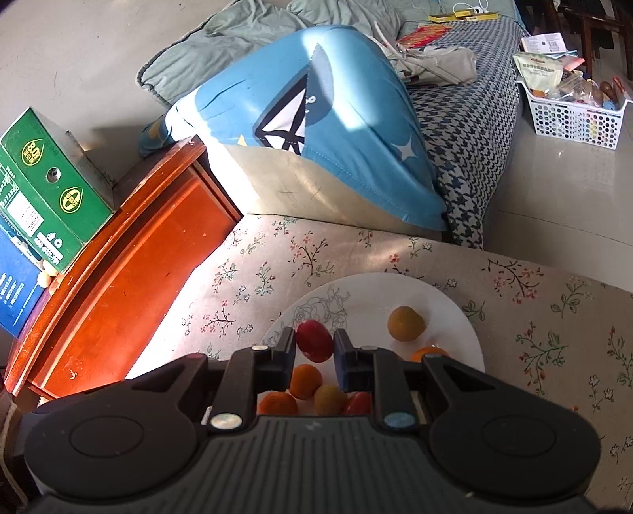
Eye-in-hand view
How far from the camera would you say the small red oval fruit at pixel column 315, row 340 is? 5.2 in
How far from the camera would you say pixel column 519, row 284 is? 7.9 in
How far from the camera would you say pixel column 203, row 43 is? 20.4 in
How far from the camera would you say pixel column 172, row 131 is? 16.1 in
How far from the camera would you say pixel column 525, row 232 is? 23.5 in
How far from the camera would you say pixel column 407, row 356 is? 8.4 in
